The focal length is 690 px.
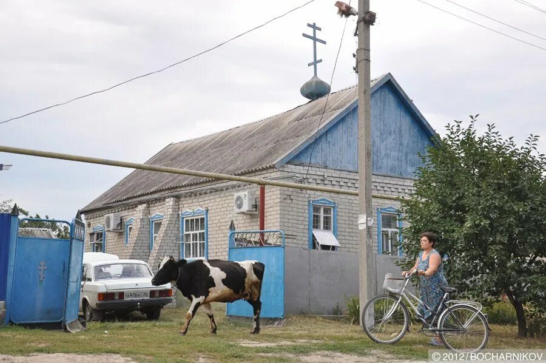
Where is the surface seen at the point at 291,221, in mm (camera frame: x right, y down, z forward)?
(532, 1142, 19719)

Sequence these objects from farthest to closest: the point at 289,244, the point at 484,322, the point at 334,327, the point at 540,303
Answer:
the point at 289,244 → the point at 334,327 → the point at 540,303 → the point at 484,322

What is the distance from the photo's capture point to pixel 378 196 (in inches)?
713

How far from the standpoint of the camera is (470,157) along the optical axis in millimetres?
12562

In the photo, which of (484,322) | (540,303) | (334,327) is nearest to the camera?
(484,322)

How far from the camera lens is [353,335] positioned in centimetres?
1190

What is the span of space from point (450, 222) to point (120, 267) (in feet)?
26.2

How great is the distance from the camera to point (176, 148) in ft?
103

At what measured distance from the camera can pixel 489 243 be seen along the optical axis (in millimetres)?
12180

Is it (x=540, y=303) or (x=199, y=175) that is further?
(x=199, y=175)

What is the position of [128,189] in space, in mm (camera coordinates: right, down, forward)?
(-5998, 314, 28438)

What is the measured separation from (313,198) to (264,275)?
5528 millimetres

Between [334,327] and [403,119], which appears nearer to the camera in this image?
[334,327]

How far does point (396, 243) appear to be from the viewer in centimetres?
1395

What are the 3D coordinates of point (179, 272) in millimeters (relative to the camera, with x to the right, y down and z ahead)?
(-1672, 1629, 12320)

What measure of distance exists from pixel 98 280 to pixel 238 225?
622 centimetres

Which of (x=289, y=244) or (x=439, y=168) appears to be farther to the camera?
(x=289, y=244)

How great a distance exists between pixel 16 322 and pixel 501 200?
888 centimetres

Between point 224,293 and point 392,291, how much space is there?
134 inches

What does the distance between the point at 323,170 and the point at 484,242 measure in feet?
29.2

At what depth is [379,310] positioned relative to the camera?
10.3 m

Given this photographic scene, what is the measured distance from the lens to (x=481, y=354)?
9805 millimetres

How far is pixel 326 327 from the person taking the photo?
47.4 ft
